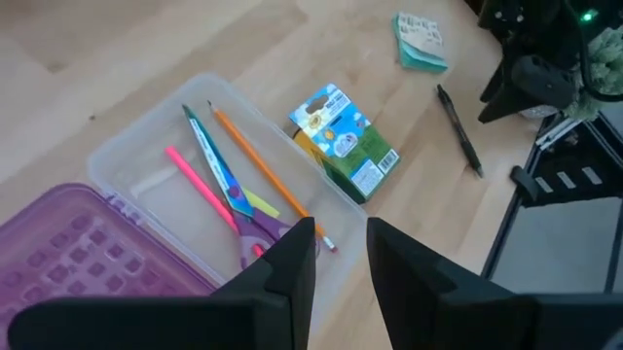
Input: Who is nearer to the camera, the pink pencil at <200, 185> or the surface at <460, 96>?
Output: the pink pencil at <200, 185>
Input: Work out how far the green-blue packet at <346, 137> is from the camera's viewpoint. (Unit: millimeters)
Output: around 324 millimeters
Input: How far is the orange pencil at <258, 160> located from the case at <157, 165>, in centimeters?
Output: around 8.8 centimeters
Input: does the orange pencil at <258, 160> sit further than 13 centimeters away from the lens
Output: yes
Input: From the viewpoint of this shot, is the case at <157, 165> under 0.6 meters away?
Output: yes
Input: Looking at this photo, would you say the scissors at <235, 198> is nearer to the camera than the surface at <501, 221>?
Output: yes
